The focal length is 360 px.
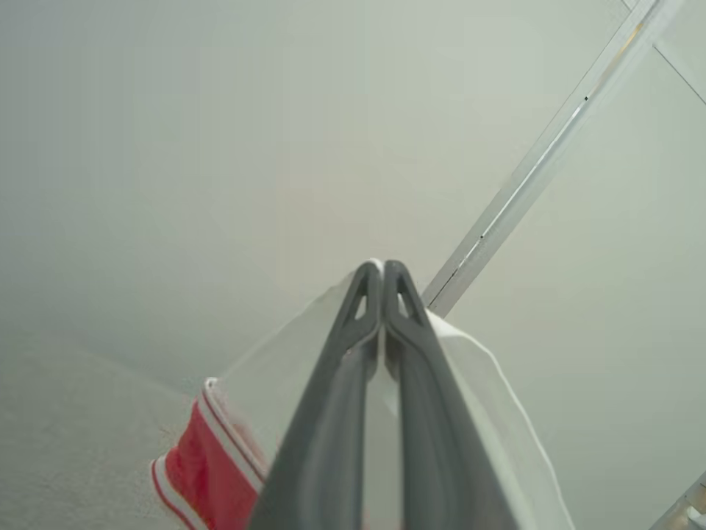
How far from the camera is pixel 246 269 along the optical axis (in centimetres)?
68.0

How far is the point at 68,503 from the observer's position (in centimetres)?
27.5

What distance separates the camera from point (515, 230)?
0.724m

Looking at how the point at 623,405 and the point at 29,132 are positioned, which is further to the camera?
the point at 623,405

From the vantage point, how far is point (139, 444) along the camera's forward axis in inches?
13.97

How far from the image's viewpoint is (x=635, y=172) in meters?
0.708

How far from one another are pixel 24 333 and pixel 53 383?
0.078m

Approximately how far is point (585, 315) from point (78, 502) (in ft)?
3.044

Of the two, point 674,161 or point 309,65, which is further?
point 674,161

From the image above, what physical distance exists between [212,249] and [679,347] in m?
1.154

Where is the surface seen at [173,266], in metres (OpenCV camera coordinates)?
(-0.323, 0.001, 0.661)

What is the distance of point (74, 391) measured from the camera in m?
0.363

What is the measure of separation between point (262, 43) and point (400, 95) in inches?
9.49

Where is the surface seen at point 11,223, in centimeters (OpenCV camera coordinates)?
(-57.5, -7.0, 60.4)

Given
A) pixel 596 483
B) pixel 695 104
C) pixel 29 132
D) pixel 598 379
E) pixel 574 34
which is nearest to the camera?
pixel 29 132

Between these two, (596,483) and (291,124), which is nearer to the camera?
(291,124)

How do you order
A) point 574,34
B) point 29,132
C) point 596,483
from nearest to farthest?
point 29,132, point 574,34, point 596,483

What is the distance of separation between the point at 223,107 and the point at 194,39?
4.21 inches

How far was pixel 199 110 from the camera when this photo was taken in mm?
585

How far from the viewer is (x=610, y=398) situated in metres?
0.905

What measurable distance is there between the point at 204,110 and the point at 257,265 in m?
0.279

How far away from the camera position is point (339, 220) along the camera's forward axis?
67.3 cm

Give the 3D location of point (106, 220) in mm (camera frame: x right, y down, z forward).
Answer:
(-422, -77, 622)
